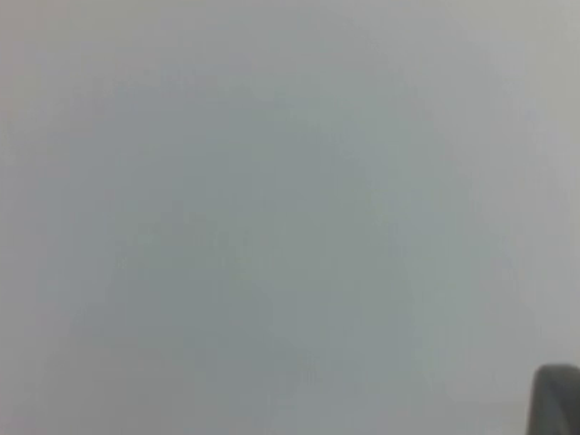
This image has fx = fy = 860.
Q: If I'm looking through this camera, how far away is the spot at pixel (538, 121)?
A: 52.9 cm from the camera.
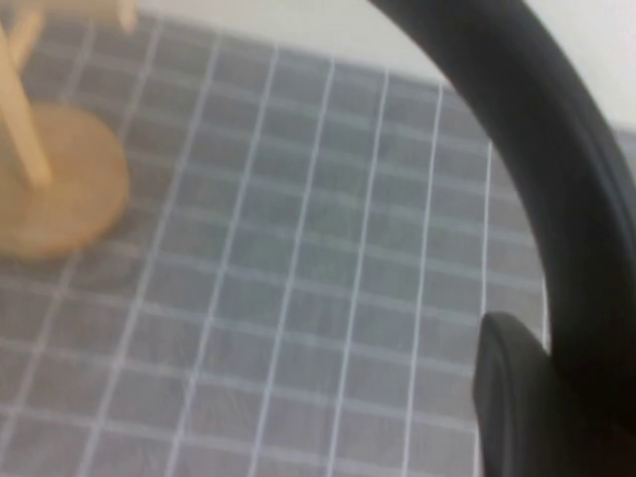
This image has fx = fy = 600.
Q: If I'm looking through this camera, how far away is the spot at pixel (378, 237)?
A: 46.0 cm from the camera.
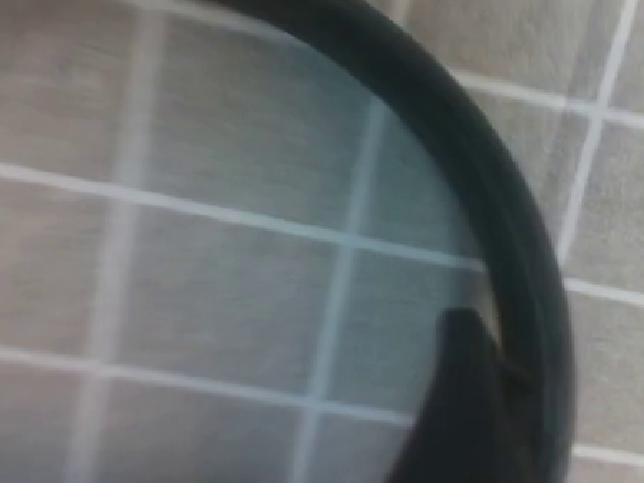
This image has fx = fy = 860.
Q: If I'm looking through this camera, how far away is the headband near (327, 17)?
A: 17.2 cm from the camera.
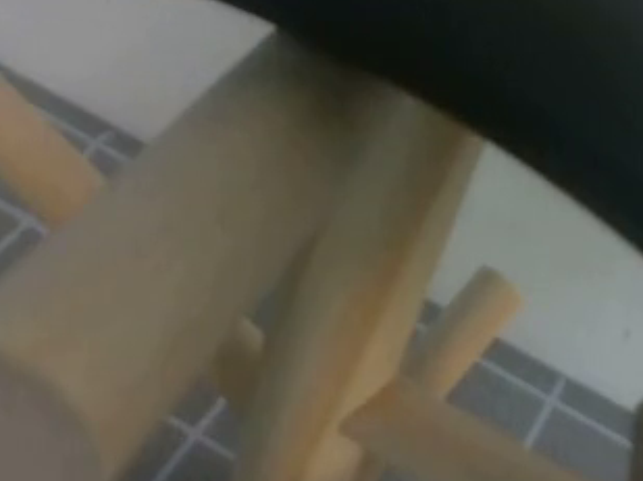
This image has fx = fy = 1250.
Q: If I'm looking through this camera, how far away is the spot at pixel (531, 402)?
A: 46.0 cm from the camera.
